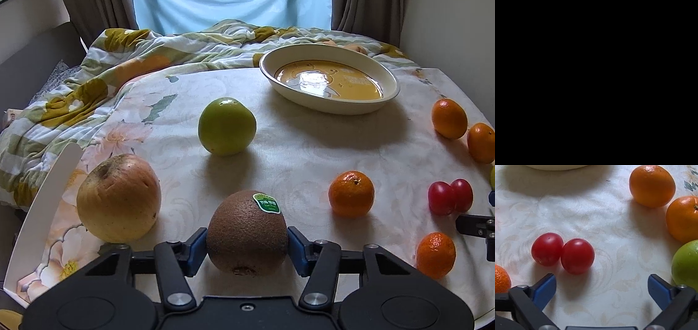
### In this picture, how far from the camera is the spot at pixel (x=659, y=275)? No need to be exact.
17 cm.

### How far does the camera sit from the spot at pixel (x=629, y=281)? No need to be exact.
17 cm.

### What's the depth to the spot at pixel (x=593, y=272)? No need to be exact.
17 cm.

